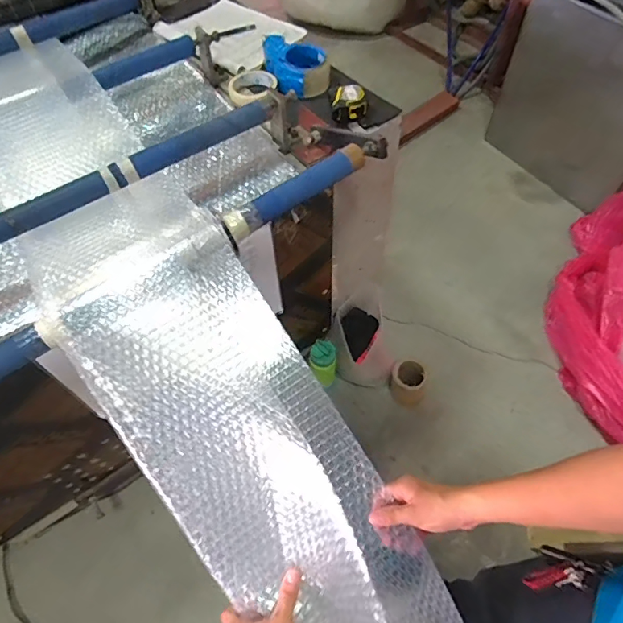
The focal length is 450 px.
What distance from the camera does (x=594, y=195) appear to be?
165.3 centimetres

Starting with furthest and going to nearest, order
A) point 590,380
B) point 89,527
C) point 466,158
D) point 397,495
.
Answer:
point 466,158, point 590,380, point 89,527, point 397,495

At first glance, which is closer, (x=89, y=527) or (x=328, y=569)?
(x=328, y=569)

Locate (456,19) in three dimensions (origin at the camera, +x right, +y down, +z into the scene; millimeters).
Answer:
(763, -1537, 2391)

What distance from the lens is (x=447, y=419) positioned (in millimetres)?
1304

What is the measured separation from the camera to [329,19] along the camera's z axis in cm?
244.2

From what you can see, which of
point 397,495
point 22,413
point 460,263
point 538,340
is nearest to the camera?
point 397,495

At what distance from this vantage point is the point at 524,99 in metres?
1.679

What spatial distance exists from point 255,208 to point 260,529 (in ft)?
1.275

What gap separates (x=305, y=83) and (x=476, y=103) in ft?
5.007

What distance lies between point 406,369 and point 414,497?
29.11 inches

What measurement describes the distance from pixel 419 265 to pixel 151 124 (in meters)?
0.979

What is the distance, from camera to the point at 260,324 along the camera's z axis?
547 millimetres

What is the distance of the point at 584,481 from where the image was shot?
1.284ft

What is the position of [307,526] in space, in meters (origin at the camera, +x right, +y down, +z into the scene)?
(-0.005, 0.232, 0.490)

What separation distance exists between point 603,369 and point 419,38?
6.384 feet

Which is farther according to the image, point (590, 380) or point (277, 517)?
point (590, 380)

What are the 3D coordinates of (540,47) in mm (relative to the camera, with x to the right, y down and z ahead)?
(770, -889, 1539)

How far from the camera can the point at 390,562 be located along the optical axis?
1.745 feet

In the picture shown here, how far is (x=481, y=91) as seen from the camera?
2111 millimetres

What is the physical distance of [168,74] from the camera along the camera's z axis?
925mm

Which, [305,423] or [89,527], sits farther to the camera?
[89,527]

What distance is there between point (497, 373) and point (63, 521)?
4.027ft
